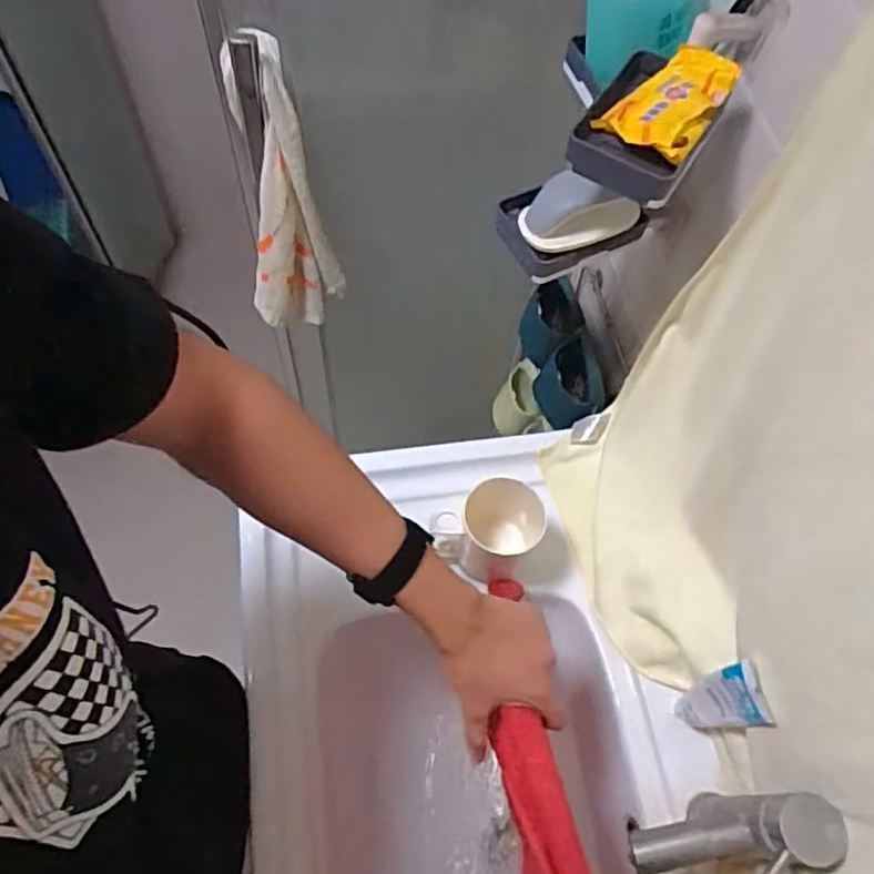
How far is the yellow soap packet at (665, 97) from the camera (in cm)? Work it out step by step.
Edge pixels: (703, 47), (635, 146)
Real span ≈ 9.3 cm
Span in the image = sqrt((703 - 635)^2 + (146 - 47)^2) = 120 px
Focal length ≈ 690 px
Distance from the camera = focal length * real span / span in the image = 690 * 9.3 / 120 = 53.5 cm
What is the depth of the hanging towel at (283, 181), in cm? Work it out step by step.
Edge pixels: (263, 30), (306, 323)
Real span ≈ 35.2 cm
Span in the image = sqrt((306 - 263)^2 + (323 - 30)^2) = 296 px
Distance from the camera = focal length * real span / span in the image = 690 * 35.2 / 296 = 82.1 cm
